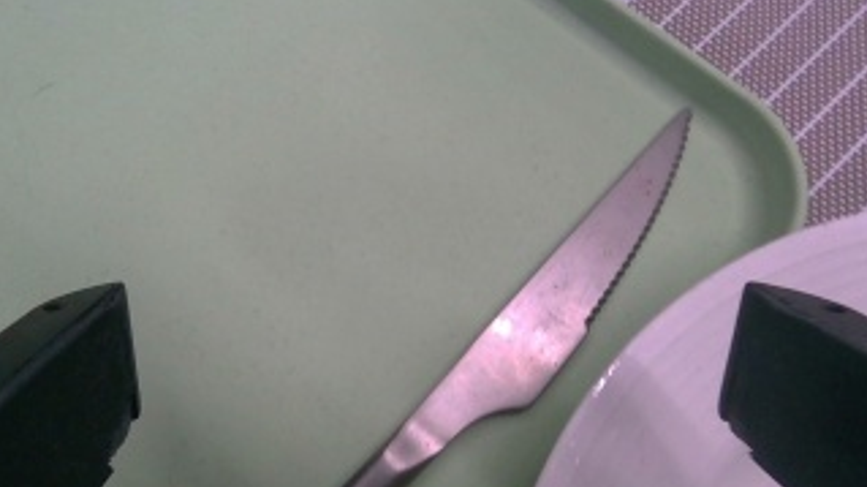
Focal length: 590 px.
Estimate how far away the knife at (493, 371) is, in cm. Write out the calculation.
Actual size ≈ 2.1 cm
Endpoints: (467, 348), (530, 405)
Apparent size = sqrt((530 - 467)^2 + (405 - 348)^2) = 85 px
Depth = focal length * actual size / apparent size = 590 * 2.1 / 85 = 14.6 cm
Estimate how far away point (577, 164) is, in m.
0.170
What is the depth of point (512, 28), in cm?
18.5
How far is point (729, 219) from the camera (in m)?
0.160
